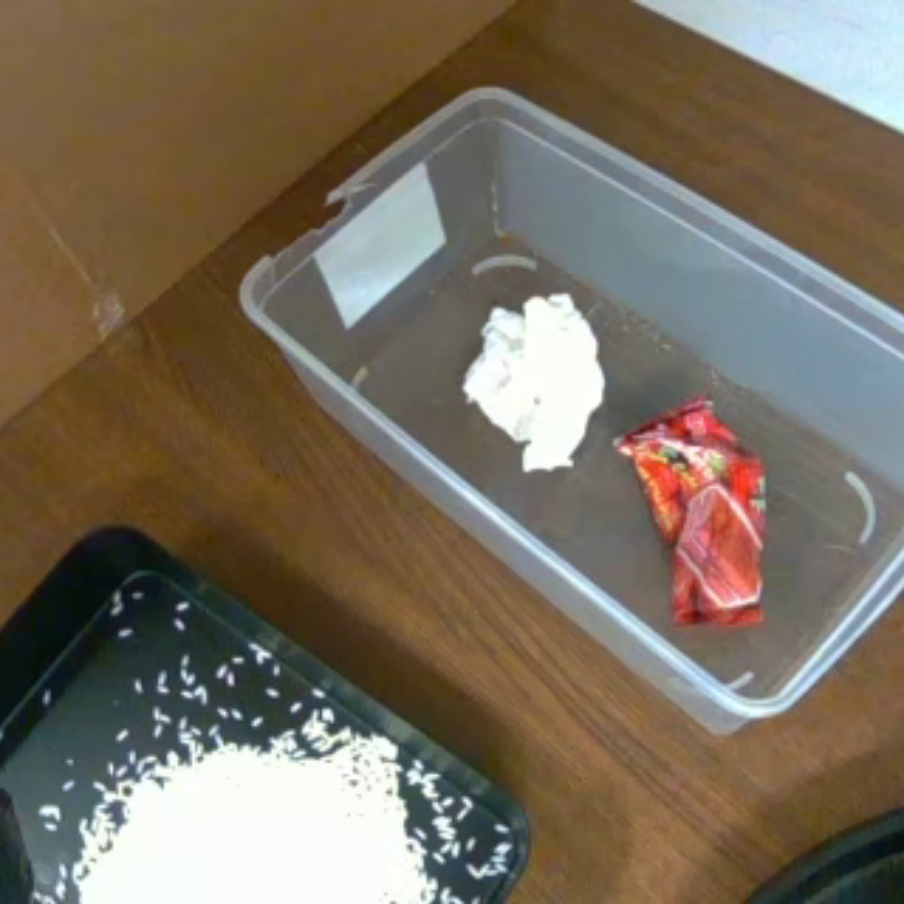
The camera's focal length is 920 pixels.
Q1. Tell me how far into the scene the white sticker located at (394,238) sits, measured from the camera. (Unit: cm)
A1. I'd say 50.2cm.

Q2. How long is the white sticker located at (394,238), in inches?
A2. It comes to about 3.0in.

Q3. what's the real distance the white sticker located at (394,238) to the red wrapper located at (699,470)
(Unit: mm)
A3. They're about 208mm apart.

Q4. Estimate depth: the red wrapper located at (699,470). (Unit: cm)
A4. 45.0cm from the camera.

